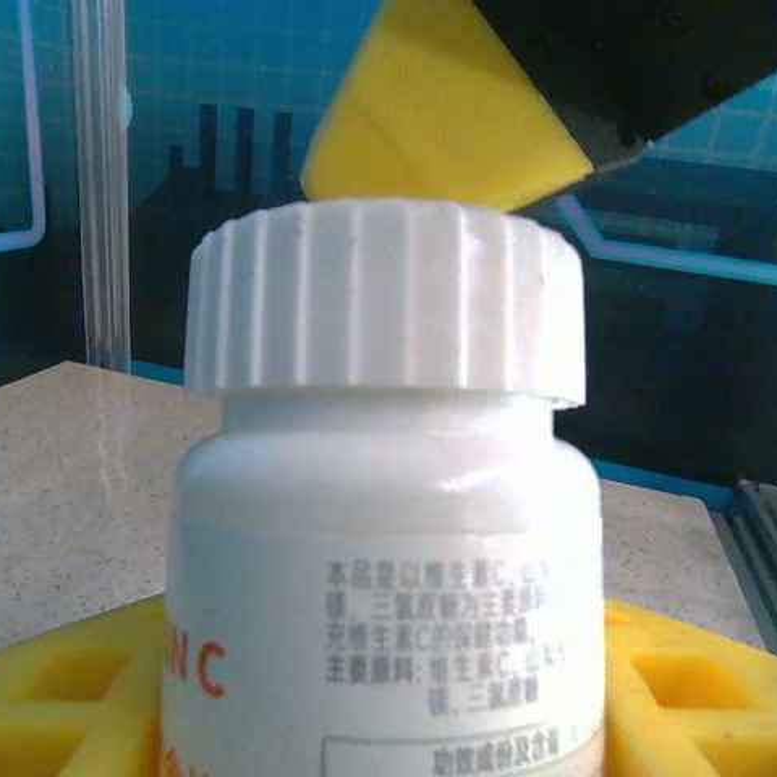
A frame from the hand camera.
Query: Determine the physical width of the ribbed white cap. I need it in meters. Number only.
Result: 0.015
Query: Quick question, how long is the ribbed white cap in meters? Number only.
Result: 0.036
